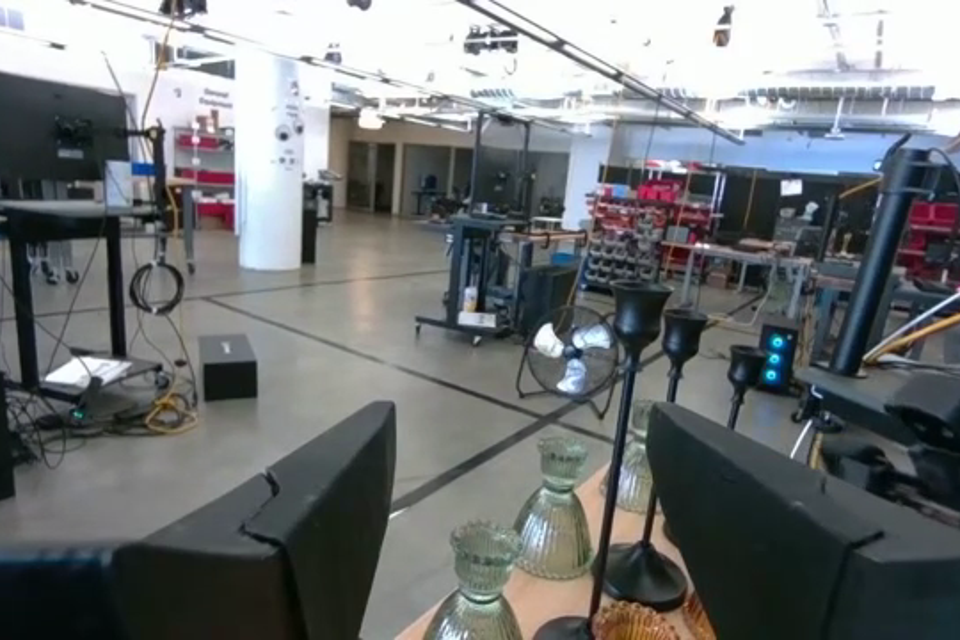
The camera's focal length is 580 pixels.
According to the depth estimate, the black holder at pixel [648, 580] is 16in from the camera.
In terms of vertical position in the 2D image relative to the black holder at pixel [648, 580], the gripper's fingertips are further up.
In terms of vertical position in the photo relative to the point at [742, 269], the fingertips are further down.
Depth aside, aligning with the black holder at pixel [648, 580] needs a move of 4in to the right and 10in down.
